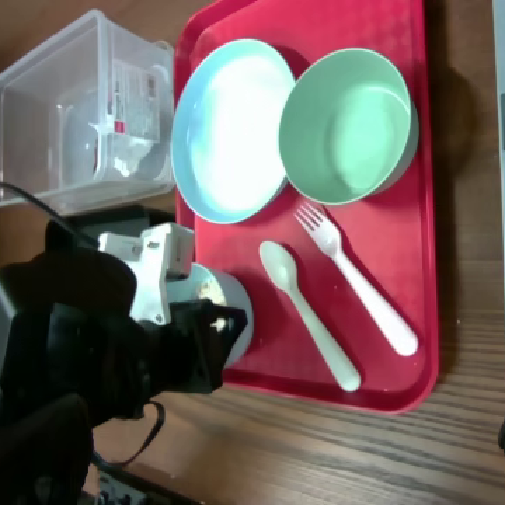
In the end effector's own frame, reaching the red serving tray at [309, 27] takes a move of 0.9 cm right, 8.6 cm up and 40.2 cm forward.
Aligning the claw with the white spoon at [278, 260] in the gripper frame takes 2.0 cm left and 11.5 cm down.
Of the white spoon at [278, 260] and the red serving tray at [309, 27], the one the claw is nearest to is the white spoon.
